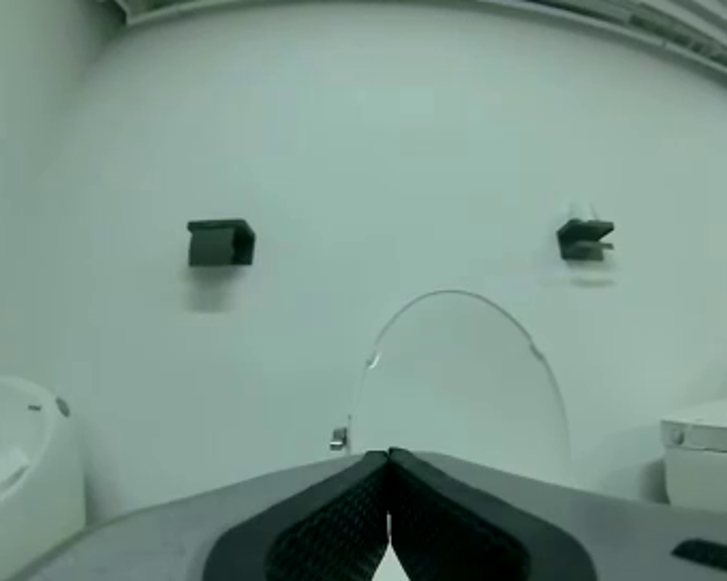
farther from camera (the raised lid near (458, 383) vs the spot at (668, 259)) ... The spot at (668, 259).
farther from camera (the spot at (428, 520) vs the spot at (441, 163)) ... The spot at (441, 163).
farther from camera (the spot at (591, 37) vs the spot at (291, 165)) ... The spot at (591, 37).
